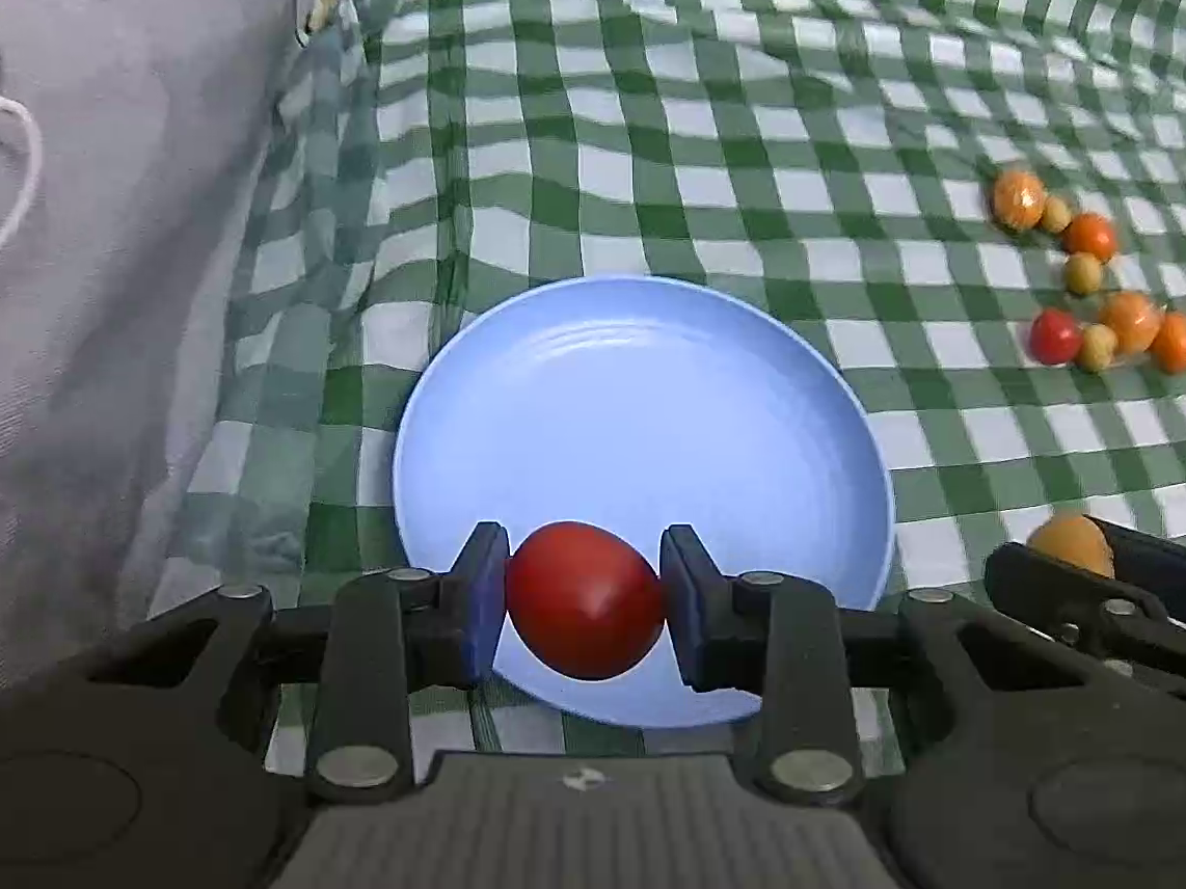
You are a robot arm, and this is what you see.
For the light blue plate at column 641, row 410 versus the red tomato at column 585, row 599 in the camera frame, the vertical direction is up.
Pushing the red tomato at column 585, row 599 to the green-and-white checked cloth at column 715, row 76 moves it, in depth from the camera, farther
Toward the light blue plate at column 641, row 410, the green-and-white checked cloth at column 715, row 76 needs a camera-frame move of 2.4 inches left, 8.3 inches down and 6.3 inches back.
